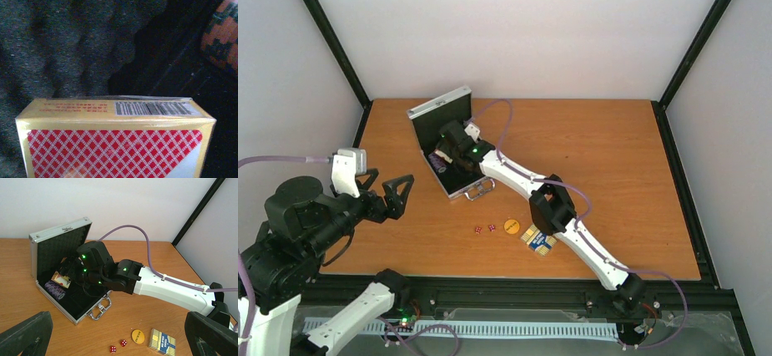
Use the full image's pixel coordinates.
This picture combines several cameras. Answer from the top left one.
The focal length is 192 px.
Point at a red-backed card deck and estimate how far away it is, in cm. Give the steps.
Location: (115, 165)
Endpoints: (24, 164), (203, 164)
Span in the image = 203 - 24 = 179 px
Physical span ~ 6.2 cm
Depth = focal length * physical span / span in the image = 192 * 6.2 / 179 = 6.7 cm
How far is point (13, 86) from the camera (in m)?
0.09
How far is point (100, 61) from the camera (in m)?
0.11
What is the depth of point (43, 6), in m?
0.07
